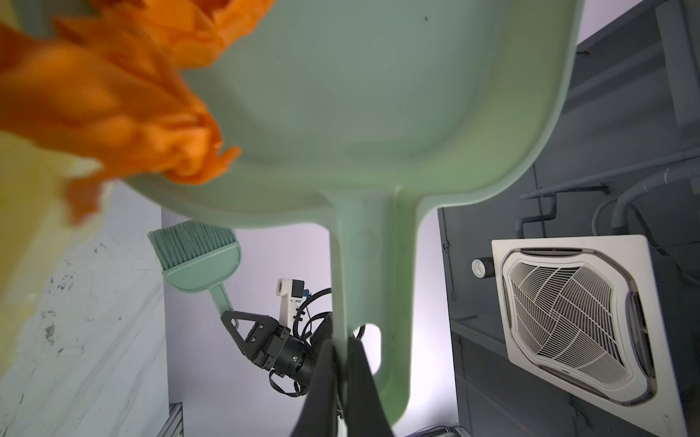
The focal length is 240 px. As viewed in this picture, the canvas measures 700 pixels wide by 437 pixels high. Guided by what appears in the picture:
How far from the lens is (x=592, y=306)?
2.427ft

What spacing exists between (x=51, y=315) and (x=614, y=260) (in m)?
1.237

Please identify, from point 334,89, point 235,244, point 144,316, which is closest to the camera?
point 334,89

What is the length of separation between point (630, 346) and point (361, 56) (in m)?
1.028

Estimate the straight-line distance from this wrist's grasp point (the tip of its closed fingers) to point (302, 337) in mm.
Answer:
420

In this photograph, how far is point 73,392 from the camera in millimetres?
386

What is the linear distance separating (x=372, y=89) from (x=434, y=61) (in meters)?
0.029

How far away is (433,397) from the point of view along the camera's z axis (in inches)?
36.46

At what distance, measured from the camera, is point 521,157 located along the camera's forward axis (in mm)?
88

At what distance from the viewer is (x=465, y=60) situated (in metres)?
0.103

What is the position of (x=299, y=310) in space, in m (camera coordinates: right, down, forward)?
(-0.086, 0.174, 0.479)

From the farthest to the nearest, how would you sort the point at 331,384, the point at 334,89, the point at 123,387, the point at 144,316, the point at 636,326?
the point at 636,326 > the point at 144,316 > the point at 123,387 > the point at 334,89 > the point at 331,384

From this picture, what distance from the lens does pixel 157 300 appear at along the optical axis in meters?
0.653

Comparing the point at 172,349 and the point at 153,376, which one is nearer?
the point at 153,376

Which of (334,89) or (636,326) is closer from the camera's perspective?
(334,89)

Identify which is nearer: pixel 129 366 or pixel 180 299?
pixel 129 366

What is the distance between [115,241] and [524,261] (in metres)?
1.255

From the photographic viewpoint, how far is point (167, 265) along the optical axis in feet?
1.287

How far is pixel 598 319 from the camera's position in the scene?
728 mm

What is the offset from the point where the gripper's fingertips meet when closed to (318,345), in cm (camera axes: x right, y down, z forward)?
(-4.5, 17.4, 36.0)

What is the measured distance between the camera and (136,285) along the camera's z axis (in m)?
0.568

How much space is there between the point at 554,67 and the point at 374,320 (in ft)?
0.347

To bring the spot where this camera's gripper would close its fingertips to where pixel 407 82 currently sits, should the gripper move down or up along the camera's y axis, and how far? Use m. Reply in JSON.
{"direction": "up", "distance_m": 0.101}

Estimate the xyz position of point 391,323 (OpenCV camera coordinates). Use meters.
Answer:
(0.018, 0.038, 0.092)

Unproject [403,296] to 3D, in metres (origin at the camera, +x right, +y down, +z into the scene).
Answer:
(0.021, 0.027, 0.087)

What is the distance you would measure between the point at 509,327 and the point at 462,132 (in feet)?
4.039

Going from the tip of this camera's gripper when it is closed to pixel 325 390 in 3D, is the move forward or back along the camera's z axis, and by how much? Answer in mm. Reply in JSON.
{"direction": "back", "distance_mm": 24}
